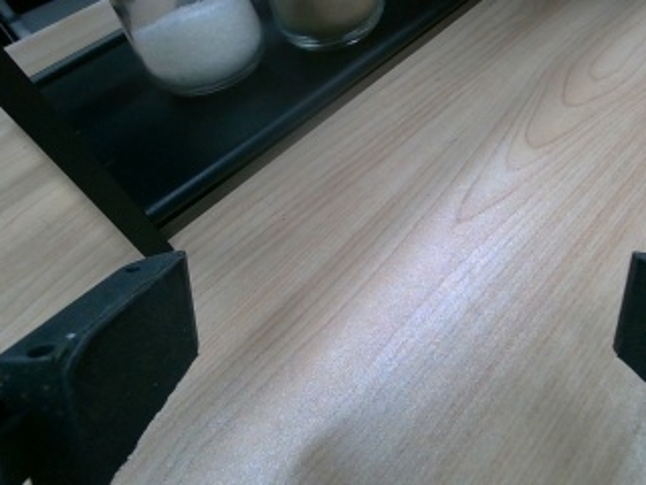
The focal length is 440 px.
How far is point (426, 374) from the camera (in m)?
0.120
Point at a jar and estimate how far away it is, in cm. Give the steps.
Position in the image: (194, 39)
Edges: (134, 47), (261, 47)
Span in pixels = 261 - 134 = 127 px
Real span ≈ 6.0 cm
Depth = focal length · real span / span in pixels = 440 · 6.0 / 127 = 20.8 cm
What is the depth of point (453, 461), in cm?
10.5
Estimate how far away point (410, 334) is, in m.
0.128
